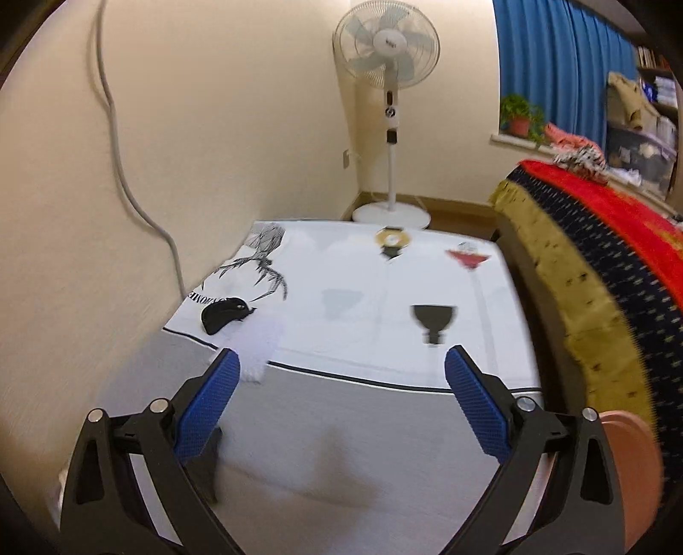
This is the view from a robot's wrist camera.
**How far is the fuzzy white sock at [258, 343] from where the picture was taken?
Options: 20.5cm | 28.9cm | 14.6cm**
28.9cm

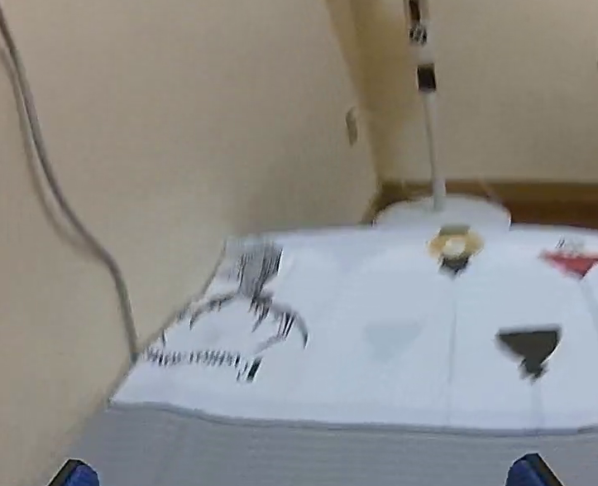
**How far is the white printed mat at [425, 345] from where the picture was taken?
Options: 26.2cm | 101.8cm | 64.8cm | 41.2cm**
41.2cm

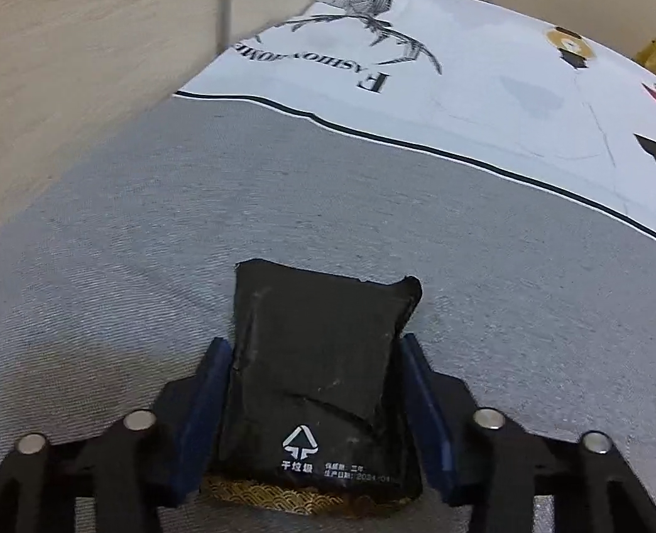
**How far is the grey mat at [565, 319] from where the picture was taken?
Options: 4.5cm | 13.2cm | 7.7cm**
13.2cm

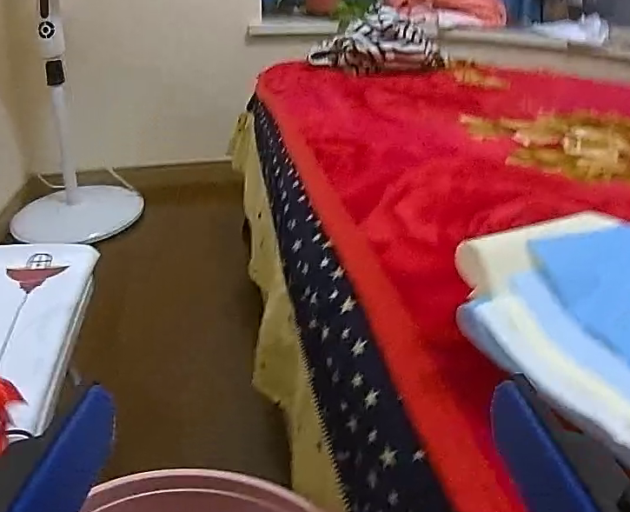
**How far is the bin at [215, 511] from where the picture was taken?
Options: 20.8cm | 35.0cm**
35.0cm

